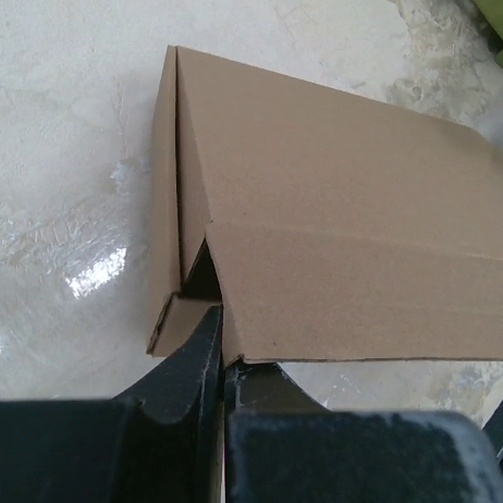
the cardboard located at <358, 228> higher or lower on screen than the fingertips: higher
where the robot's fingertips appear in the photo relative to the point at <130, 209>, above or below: below
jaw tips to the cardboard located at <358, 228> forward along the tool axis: 3 cm
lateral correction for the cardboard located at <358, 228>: right: 5 cm
